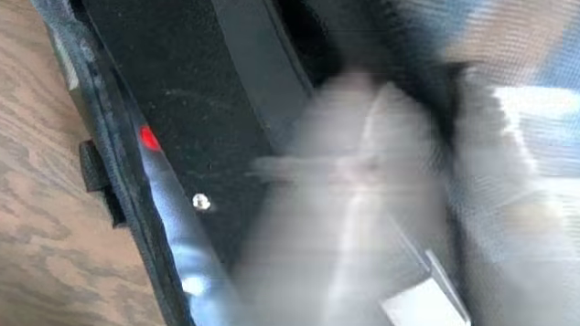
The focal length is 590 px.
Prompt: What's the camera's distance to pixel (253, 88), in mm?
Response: Approximately 222mm.

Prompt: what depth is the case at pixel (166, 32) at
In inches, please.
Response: Approximately 10.4in.

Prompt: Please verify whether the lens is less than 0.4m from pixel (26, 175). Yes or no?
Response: No.

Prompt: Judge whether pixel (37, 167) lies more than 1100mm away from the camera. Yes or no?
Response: No.

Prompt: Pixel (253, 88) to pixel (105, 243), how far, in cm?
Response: Approximately 35.3cm.

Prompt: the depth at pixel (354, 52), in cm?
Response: Approximately 21.8cm.

